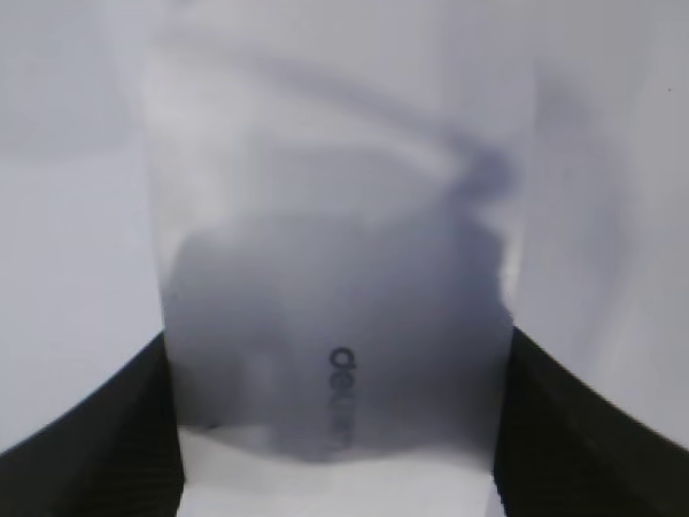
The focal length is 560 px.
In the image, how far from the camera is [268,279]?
93 millimetres

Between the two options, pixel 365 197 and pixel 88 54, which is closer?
pixel 365 197

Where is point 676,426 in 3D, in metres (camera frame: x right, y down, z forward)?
(0.215, 0.108, 0.371)

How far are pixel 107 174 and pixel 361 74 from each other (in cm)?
22.4

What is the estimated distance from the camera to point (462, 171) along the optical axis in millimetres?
89

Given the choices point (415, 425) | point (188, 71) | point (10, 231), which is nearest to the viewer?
point (188, 71)

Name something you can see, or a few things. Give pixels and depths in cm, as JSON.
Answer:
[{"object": "eraser", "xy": [342, 272], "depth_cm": 9.3}]

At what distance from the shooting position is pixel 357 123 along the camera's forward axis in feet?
0.282

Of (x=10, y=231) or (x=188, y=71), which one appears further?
(x=10, y=231)

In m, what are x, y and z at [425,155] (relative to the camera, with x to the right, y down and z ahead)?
(0.013, -0.016, 0.088)

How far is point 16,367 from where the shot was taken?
26.6 centimetres

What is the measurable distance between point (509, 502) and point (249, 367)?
0.174ft

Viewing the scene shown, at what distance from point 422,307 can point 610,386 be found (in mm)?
310

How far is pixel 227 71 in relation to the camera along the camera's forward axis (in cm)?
8.3

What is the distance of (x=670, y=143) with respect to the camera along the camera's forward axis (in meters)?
0.293

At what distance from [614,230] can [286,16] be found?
10.62 inches

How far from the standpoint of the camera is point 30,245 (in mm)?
266

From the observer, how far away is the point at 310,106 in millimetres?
85
